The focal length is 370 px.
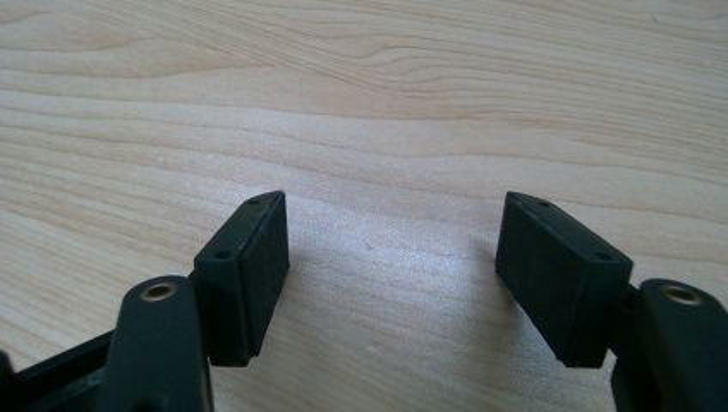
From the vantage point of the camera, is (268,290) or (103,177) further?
(103,177)

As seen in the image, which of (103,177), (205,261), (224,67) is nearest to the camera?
(205,261)

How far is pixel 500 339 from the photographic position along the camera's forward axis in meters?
0.10

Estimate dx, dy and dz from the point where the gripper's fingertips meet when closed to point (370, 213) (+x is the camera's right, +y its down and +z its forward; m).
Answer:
(-0.007, -0.004, 0.002)

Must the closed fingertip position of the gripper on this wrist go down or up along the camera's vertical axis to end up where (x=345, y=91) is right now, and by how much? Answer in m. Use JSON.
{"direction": "up", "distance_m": 0.049}

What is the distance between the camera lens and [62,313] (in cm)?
9.9

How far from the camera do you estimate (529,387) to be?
0.09 meters

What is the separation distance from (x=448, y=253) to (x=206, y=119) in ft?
0.31

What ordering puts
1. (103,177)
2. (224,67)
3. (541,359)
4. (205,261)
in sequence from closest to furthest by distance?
(205,261) → (541,359) → (103,177) → (224,67)

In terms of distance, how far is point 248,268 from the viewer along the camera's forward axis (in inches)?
2.62

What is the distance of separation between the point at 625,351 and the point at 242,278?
0.215ft

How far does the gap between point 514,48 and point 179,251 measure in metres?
0.14

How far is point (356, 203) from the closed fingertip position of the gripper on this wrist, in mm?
14

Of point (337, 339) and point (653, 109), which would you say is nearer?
point (337, 339)

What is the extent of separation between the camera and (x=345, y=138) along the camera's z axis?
12.8cm

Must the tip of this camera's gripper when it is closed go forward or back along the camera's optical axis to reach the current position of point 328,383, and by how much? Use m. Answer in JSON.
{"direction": "back", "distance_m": 0.021}

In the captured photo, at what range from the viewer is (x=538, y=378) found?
9.2 cm

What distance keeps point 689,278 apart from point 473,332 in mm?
65

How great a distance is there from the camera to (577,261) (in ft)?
0.22

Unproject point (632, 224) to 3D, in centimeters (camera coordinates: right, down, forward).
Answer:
(8.2, 0.6, 11.2)

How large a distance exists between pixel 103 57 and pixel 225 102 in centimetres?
5.9

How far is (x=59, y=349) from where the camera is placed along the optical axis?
0.10m

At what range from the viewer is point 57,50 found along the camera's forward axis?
15.1cm

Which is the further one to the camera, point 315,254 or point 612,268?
point 315,254

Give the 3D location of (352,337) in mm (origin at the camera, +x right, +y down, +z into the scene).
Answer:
(-3, 34, 97)

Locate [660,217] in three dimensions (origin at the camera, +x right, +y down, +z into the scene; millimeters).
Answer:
(91, 4, 114)

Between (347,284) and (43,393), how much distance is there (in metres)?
0.07
